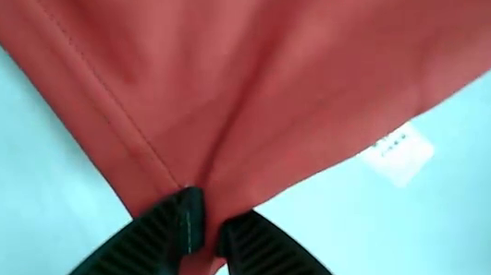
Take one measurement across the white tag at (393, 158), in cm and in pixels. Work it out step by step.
Actual span ~ 2.3 cm
Endpoints: (379, 174), (419, 131)
Span in pixels = sqrt((419 - 379)**2 + (174 - 131)**2) = 59 px
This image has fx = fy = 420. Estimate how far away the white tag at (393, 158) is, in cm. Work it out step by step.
Depth = focal length * actual span / span in pixels = 420 * 2.3 / 59 = 16.4 cm
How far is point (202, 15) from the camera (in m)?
0.13
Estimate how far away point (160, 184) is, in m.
0.14
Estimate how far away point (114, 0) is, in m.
0.13
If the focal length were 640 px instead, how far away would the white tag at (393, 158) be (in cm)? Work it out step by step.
Depth = focal length * actual span / span in pixels = 640 * 2.3 / 59 = 24.9 cm
